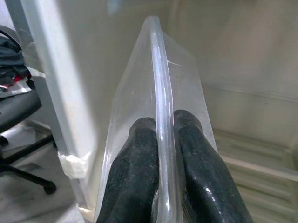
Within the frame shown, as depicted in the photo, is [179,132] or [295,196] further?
[295,196]

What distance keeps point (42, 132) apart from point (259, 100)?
1.20 meters

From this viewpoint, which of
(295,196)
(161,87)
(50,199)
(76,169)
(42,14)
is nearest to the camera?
(161,87)

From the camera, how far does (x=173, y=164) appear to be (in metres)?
0.07

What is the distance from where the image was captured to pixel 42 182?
0.84m

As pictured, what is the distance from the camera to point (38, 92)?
17.7 cm

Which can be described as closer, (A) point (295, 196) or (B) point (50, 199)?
(A) point (295, 196)

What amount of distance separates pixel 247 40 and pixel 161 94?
1.231 ft

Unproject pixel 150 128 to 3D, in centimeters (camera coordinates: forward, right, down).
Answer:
(7.3, 0.1, 0.8)

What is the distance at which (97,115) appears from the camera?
23.8 cm

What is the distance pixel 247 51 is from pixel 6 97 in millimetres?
811

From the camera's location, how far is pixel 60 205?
0.83m

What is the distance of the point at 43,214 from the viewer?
0.81m

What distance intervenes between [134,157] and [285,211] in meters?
0.42

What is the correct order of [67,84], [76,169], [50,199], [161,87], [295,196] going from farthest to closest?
[50,199]
[295,196]
[76,169]
[67,84]
[161,87]

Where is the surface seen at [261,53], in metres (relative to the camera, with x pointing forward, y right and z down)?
(0.380, 0.232, -0.113)

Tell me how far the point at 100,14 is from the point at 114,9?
0.03m

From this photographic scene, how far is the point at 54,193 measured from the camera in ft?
2.85

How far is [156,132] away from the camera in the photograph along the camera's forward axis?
0.246ft

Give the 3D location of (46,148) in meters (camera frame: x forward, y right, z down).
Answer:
(1.090, -0.593, 0.232)

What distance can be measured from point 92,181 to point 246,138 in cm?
39.9

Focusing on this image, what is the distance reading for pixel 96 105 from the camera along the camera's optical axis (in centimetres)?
23.1

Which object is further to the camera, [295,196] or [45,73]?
[295,196]
